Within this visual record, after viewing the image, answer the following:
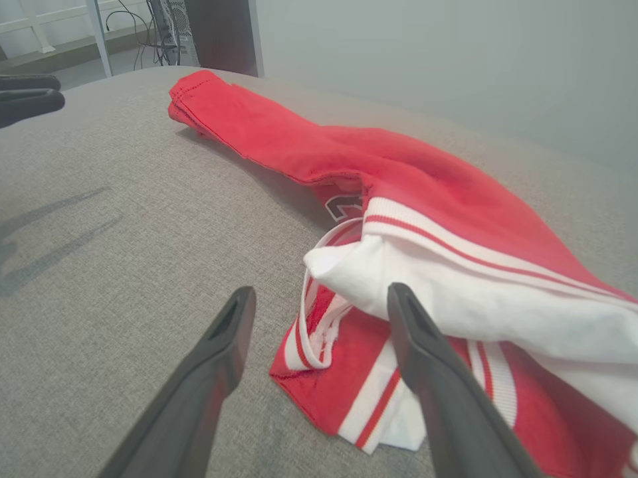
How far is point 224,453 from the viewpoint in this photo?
0.129 metres

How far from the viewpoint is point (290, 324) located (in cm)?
16.4

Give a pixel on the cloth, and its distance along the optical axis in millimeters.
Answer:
(350, 392), 129 millimeters

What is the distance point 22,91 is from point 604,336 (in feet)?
0.927

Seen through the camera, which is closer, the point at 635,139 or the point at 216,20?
the point at 635,139

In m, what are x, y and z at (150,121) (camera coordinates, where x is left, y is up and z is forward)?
(0.183, 0.128, 0.351)

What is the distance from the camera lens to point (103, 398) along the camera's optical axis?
150 mm

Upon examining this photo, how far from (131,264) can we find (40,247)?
0.079 meters

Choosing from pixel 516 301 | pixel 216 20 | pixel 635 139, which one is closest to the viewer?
pixel 516 301

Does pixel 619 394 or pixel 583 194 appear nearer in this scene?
pixel 619 394

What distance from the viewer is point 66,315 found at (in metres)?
0.180

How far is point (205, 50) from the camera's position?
3.596 feet

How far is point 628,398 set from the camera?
92mm

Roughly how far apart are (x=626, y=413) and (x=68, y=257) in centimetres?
28.1

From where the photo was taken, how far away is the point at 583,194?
0.248m

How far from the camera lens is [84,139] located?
0.327m

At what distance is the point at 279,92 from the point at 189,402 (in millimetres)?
428

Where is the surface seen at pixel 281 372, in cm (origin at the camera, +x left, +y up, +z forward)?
(1.6, -5.7, 13.9)
